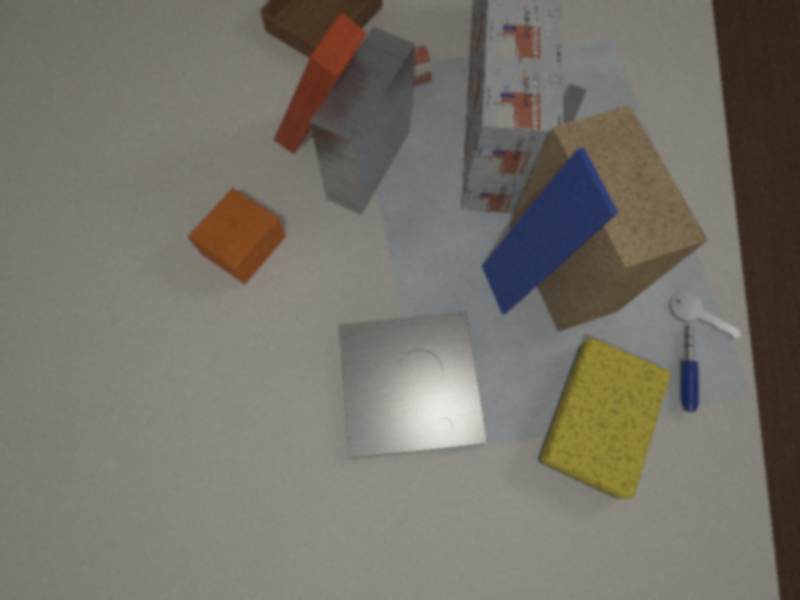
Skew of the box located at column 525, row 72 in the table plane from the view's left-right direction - 85 deg
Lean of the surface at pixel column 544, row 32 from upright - 90 deg
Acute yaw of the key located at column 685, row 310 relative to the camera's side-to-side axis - 24 deg
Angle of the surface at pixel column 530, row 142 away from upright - 0 deg
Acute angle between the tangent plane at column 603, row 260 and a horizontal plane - 90 deg
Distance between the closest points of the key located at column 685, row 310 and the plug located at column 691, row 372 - 0.2 in
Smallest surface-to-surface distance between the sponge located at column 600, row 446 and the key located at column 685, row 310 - 2.1 in
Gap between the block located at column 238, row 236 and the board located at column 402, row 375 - 3.4 in
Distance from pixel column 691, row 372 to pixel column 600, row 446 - 3.9 in
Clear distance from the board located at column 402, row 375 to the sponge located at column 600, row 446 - 1.6 in
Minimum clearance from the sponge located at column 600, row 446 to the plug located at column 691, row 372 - 0.6 in
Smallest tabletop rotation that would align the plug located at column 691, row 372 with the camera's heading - 6 deg
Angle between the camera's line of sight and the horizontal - 71 deg
